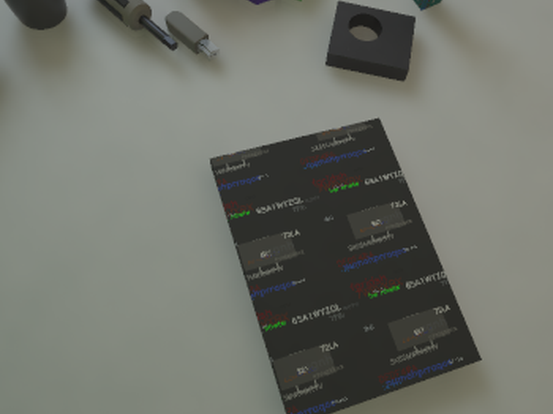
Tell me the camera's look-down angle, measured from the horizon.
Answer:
66 deg
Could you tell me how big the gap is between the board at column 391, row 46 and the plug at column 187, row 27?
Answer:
9.1 cm
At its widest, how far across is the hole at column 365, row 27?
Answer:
3.0 cm
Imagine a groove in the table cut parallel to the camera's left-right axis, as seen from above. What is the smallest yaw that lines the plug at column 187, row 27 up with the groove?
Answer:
43 deg
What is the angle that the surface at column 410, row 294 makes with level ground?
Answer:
0 deg
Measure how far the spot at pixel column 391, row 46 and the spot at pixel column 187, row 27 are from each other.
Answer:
17.4 cm
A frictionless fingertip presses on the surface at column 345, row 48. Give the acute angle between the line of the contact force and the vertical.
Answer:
1 deg
